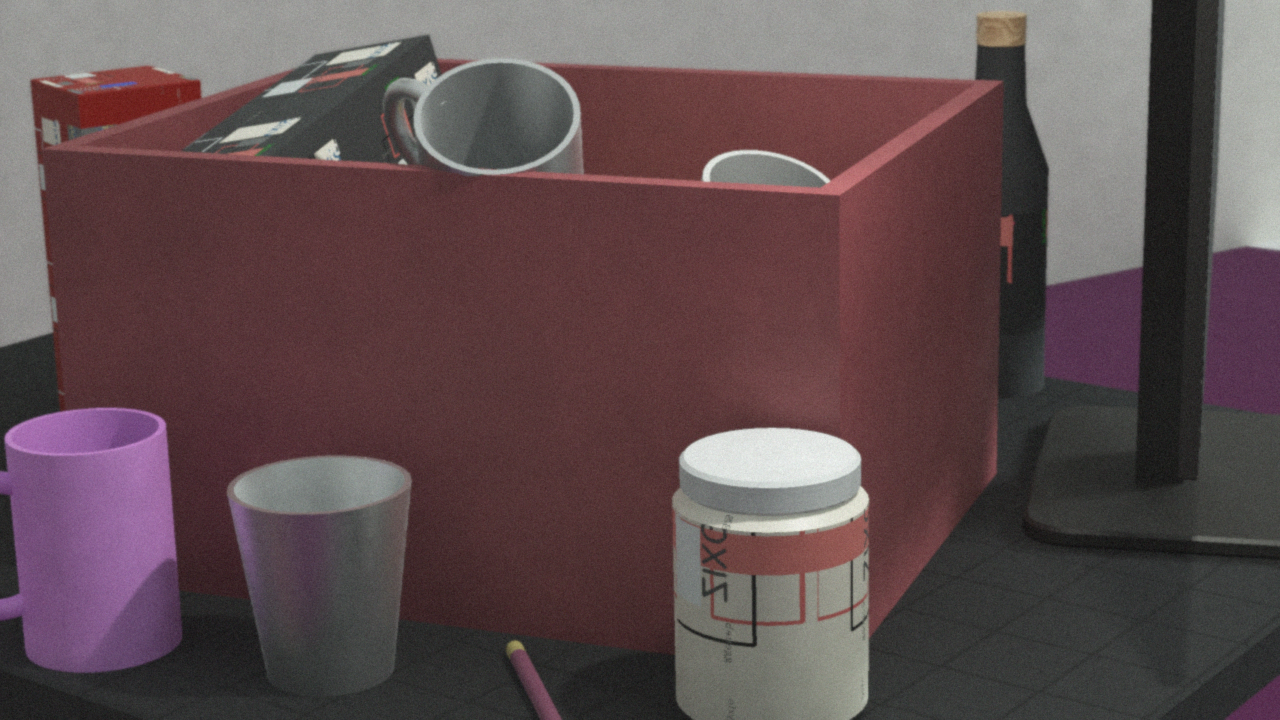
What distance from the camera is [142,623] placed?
1.128 meters

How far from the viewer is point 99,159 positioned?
1172 millimetres

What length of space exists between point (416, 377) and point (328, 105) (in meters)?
0.178

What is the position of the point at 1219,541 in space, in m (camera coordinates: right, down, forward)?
(0.291, 0.091, 1.232)

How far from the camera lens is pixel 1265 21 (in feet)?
18.508

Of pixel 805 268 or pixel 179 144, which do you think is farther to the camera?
pixel 179 144

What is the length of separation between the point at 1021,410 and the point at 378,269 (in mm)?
499

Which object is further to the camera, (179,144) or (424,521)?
(179,144)

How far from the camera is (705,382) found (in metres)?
1.087

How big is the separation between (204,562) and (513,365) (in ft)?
0.679

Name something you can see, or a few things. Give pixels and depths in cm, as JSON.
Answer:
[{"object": "jar", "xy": [771, 577], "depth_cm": 100.9}]

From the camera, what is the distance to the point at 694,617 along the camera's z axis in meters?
1.032

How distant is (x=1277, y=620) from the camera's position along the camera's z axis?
3.784 feet

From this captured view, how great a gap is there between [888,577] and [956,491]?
130mm

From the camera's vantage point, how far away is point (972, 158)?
125.7 cm

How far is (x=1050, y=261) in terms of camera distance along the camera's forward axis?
5.445 metres

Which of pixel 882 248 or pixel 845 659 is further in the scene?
pixel 882 248

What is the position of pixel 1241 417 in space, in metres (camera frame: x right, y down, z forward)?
(0.349, 0.033, 1.424)
